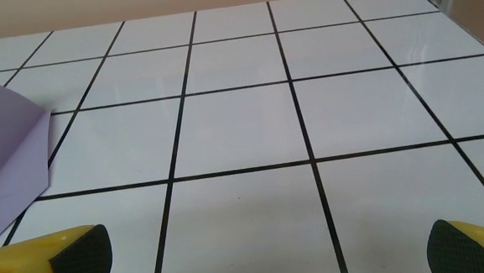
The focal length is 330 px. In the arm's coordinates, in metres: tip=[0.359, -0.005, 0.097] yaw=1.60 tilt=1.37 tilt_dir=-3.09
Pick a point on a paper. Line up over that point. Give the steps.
Paper: pixel (21, 122)
Spot straight below the gripper: below the image
Gap right in the image: about -0.216 m
Gap up in the image: about 0.166 m
Image right, in the arm's axes = (cos(yaw), sin(yaw)) = (cos(1.60), sin(1.60)) = (-0.029, 1.000)
Image up, in the arm's axes = (-sin(yaw), cos(yaw)) = (-1.000, -0.029)
Move = gap right * image right + gap up * image up = -0.216 * (-0.029, 1.000) + 0.166 * (-1.000, -0.029) = (-0.160, -0.221) m
New position = tip + move = (0.359, -0.005) + (-0.160, -0.221) = (0.199, -0.226) m
Length of the move = sqrt((-0.160)^2 + (-0.221)^2) = 0.273 m
Lined up to begin with (within 0.02 m)? 0.273 >= 0.02, so no
